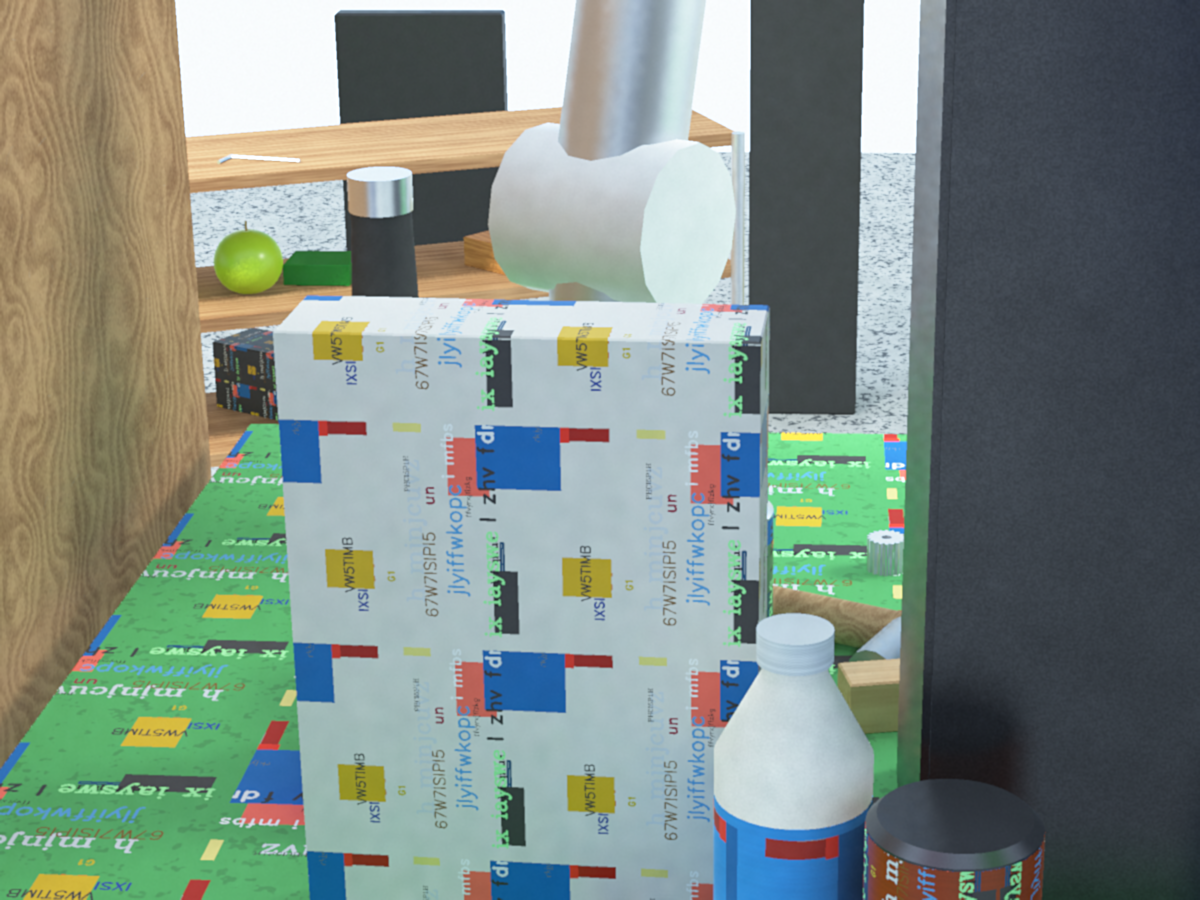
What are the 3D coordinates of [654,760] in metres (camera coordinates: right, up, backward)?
(0.023, -0.129, -0.964)

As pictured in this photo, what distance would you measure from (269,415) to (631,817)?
149.6 centimetres

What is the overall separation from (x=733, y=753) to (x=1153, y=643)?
0.17 meters

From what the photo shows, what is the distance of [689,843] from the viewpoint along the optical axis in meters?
0.97

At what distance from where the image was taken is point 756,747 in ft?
2.93

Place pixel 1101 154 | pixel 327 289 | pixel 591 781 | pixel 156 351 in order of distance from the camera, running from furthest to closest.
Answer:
pixel 327 289
pixel 156 351
pixel 591 781
pixel 1101 154

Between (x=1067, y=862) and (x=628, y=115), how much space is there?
1.985 feet

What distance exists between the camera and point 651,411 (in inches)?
35.96

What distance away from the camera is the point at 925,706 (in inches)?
35.60

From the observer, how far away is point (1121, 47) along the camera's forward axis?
809 millimetres

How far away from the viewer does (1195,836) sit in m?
0.91

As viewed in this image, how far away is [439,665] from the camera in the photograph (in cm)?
96.3

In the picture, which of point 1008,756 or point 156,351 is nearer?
point 1008,756

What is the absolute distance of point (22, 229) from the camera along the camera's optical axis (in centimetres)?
129.7

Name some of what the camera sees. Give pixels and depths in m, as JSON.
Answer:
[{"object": "gear", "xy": [885, 553], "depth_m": 1.389}]

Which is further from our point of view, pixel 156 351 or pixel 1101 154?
pixel 156 351

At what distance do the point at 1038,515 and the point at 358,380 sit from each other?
0.888 feet

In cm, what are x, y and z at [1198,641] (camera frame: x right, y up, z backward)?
(22.6, -7.2, -88.1)
